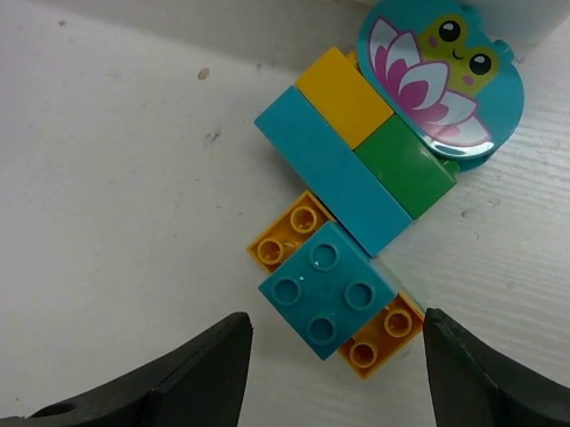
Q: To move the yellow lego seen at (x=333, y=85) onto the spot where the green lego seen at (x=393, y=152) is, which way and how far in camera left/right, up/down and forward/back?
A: 0.8 inches to the right; 0.9 inches down; 0.0 inches back
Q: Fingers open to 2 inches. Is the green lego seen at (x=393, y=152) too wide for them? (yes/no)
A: no
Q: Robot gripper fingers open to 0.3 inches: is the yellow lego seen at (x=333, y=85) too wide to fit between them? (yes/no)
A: yes
